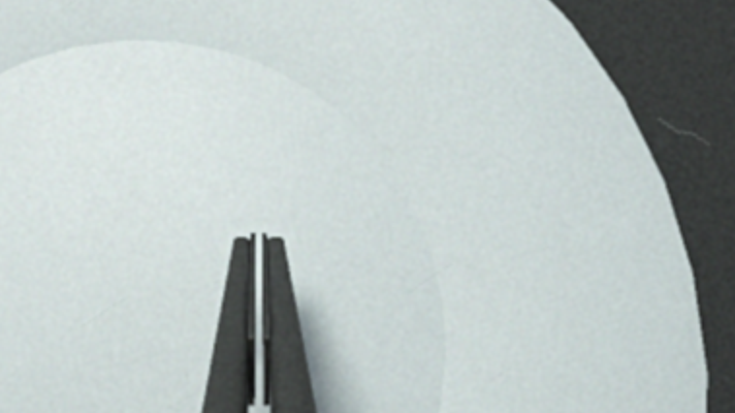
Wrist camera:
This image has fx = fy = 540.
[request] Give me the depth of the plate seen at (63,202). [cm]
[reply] Estimated at 10.5 cm.
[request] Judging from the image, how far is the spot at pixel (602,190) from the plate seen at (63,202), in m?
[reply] I'd say 0.114 m.
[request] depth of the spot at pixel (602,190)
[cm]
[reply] 12.5 cm.
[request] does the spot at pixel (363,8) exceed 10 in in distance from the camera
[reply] No
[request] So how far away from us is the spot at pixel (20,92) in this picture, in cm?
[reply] The spot at pixel (20,92) sits about 10.6 cm away.
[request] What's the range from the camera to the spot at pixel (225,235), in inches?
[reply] Roughly 4.4 in.
